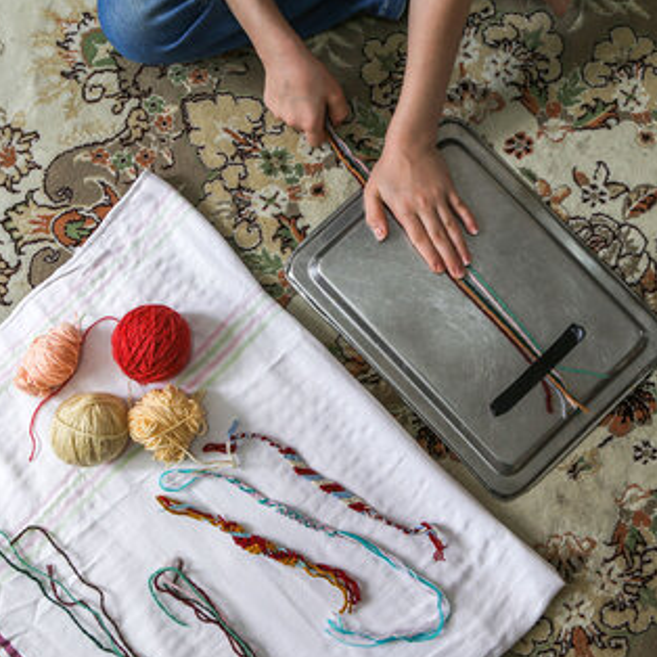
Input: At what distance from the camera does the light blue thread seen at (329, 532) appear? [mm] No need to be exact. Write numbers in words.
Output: One thousand twenty-six millimetres.
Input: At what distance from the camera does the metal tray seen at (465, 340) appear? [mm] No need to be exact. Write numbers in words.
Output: One thousand forty-six millimetres.
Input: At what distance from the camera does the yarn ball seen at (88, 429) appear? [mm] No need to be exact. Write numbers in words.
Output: Nine hundred ninety-two millimetres.
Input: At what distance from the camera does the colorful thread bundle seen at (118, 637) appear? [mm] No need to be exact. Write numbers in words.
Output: One thousand fourteen millimetres.
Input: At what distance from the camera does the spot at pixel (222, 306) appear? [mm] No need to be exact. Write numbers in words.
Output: One thousand seventy-two millimetres.
